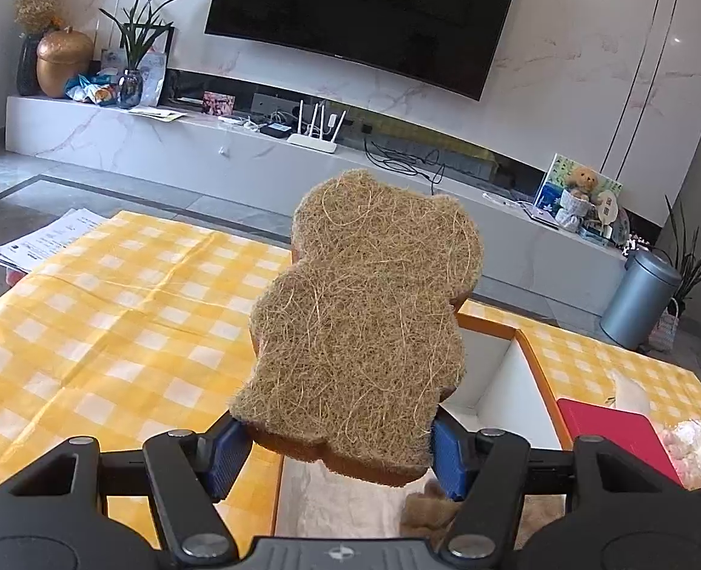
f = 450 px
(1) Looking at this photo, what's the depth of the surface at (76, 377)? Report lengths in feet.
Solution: 1.1ft.
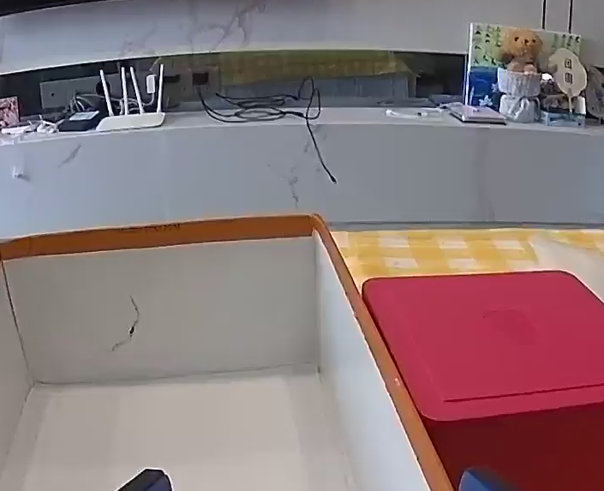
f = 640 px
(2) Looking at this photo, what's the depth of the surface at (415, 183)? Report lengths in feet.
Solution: 5.8ft.
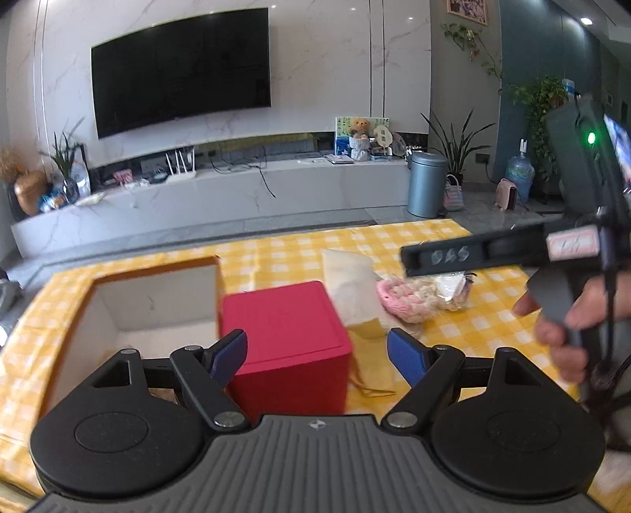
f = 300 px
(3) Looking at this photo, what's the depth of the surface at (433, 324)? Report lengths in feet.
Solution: 1.3ft.
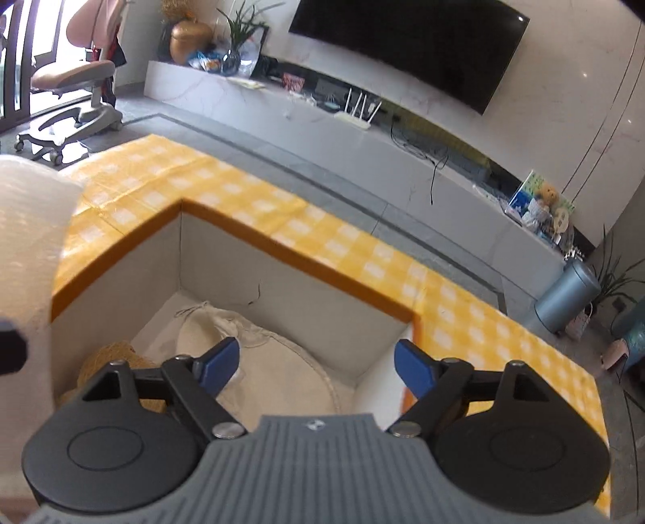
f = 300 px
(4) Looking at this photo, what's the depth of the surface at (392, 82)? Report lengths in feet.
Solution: 4.5ft.
